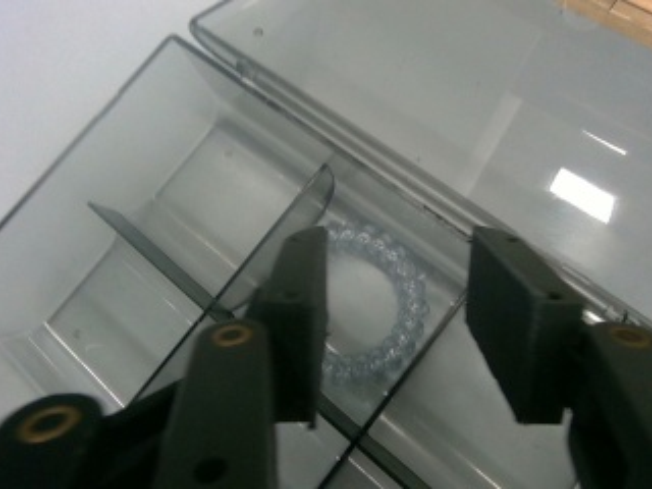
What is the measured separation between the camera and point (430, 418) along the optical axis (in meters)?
0.139

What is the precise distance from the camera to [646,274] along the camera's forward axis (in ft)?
0.451

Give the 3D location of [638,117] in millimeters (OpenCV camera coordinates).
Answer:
(112, -46, 150)

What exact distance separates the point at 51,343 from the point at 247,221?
87 millimetres

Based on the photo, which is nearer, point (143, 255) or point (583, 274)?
point (583, 274)

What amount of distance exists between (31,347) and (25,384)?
0.043 feet

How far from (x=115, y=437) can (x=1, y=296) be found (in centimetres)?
12.2

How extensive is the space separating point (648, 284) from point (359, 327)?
0.315 ft

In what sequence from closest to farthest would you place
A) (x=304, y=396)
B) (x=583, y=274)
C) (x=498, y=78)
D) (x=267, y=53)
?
(x=304, y=396) < (x=583, y=274) < (x=498, y=78) < (x=267, y=53)

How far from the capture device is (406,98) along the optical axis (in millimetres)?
168

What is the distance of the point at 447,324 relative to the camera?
0.145m

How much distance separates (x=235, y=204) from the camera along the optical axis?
0.557 feet

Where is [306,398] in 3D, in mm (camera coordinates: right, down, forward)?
(-3, 26, 76)

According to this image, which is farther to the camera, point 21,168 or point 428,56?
point 21,168

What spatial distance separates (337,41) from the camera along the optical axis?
180mm

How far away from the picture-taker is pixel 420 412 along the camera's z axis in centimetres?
14.0

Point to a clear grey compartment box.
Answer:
[161,204]

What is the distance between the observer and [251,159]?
0.568 feet
